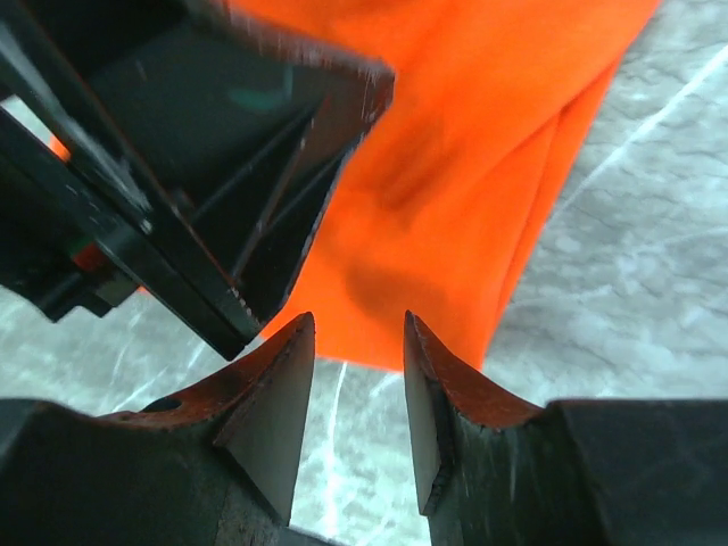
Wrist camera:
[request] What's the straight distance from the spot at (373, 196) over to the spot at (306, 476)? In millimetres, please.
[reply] Approximately 162mm.
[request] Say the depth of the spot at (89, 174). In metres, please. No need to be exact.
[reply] Approximately 0.07m.
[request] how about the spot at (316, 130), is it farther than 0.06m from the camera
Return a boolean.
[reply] True
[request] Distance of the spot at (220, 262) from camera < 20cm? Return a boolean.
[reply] True
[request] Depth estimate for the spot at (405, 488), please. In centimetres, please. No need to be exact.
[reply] Approximately 24cm.
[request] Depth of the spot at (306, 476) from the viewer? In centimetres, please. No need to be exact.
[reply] Approximately 25cm.
